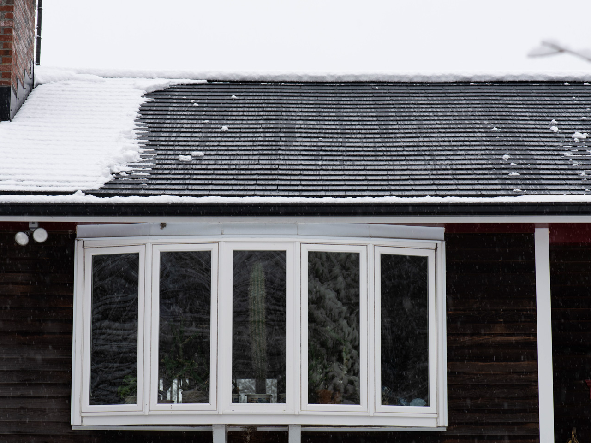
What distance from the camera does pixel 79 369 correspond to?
10.6 m

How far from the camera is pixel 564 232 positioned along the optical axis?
11.2 m

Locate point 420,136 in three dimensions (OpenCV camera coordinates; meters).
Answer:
(1.31, -0.89, 13.05)

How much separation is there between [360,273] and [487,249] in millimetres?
1411

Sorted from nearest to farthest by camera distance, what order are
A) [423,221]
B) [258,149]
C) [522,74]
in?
[423,221]
[258,149]
[522,74]

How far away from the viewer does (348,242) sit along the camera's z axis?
10.6 meters

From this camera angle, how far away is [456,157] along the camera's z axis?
12022 mm

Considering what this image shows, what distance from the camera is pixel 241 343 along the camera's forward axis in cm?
1045

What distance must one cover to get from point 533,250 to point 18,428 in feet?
16.0

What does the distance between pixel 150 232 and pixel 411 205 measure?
227 cm

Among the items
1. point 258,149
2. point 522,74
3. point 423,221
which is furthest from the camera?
point 522,74

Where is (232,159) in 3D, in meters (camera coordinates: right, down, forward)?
(-0.60, -0.59, 11.88)

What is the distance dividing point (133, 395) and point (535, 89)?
302 inches

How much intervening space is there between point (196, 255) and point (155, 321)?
67 cm

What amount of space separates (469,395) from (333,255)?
1.78 m

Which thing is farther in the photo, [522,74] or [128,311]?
[522,74]

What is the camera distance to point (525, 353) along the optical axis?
11.1m

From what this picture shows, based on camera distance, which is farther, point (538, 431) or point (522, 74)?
point (522, 74)

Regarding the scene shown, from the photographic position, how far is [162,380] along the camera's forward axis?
411 inches

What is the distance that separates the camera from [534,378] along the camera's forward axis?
1100cm

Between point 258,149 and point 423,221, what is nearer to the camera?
point 423,221

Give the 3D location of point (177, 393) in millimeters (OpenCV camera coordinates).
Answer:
(-987, 1444, 10407)

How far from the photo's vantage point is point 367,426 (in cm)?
1052
